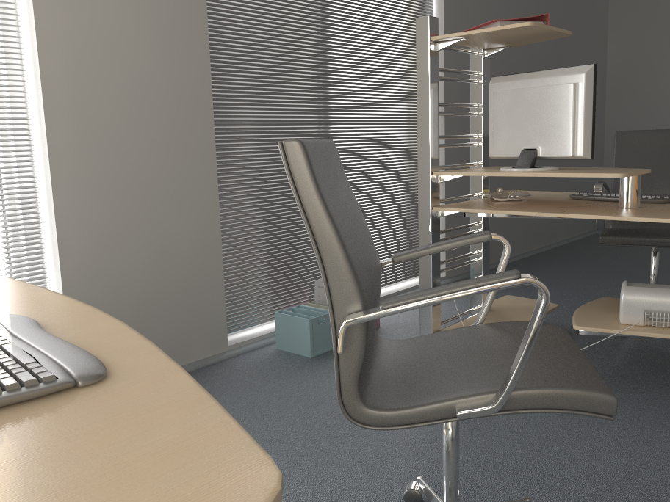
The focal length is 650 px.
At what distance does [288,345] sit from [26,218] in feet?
4.46

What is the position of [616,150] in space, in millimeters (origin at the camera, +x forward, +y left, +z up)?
(3669, -1589, 571)

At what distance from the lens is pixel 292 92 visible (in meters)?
3.52

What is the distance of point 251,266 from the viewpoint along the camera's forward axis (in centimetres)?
340

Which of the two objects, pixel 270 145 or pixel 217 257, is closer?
pixel 217 257

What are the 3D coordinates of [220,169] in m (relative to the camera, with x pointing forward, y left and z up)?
(3.20, 0.56, 0.40)

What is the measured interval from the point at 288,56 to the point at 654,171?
2087mm

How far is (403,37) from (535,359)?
10.5 feet

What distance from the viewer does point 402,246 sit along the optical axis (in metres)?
4.39

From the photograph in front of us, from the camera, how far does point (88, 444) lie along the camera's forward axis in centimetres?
69

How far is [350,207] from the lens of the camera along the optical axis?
1.57 m

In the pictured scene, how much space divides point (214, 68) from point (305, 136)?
26.9 inches

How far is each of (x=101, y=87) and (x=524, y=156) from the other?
5.83 ft

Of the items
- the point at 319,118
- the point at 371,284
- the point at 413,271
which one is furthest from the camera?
the point at 413,271

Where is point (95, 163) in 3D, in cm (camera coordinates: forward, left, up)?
(264, 97, 36)

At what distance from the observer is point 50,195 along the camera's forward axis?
99.9 inches

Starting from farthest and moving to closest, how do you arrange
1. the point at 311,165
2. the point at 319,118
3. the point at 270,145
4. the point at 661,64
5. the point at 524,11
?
the point at 661,64 > the point at 524,11 > the point at 319,118 > the point at 270,145 > the point at 311,165

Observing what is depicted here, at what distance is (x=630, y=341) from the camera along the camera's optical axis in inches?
128

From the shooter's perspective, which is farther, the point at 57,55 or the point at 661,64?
the point at 661,64

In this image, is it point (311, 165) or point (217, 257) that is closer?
point (311, 165)

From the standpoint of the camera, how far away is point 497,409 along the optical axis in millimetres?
1259

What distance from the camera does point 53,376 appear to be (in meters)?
0.84

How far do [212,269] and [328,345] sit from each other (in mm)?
691
